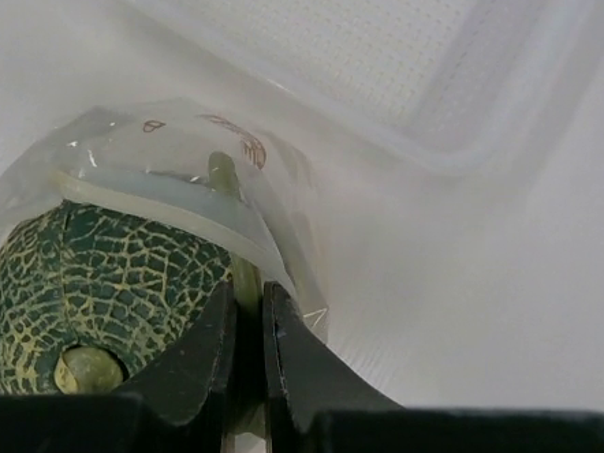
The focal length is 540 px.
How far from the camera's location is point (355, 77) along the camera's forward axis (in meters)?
0.415

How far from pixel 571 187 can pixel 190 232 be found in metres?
0.361

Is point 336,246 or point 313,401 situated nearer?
point 313,401

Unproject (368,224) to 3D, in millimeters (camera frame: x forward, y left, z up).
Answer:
(404, -49, 2)

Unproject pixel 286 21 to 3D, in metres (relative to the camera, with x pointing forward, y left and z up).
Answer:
(0.415, 0.013, 0.161)

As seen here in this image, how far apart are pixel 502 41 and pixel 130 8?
29.3 centimetres

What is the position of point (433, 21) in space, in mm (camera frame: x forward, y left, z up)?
(428, -104, 163)

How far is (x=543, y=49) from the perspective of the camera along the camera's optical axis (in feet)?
1.075

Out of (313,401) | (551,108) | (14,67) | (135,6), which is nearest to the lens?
(313,401)

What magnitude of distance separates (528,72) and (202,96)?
8.81 inches

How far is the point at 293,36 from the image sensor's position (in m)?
0.414

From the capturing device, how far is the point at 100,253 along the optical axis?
161 millimetres

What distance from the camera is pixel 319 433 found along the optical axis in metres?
0.035

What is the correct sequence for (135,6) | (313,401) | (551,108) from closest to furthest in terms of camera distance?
(313,401) → (135,6) → (551,108)

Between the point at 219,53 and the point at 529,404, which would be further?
the point at 529,404

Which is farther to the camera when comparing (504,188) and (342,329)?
(504,188)

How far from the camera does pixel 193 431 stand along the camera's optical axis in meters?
0.041

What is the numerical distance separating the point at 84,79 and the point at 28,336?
0.287 m

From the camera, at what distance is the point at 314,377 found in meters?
0.083

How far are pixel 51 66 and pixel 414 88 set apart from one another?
279 mm

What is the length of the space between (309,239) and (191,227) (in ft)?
0.753

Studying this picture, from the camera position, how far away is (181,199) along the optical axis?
163mm

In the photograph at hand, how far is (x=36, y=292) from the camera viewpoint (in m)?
0.161
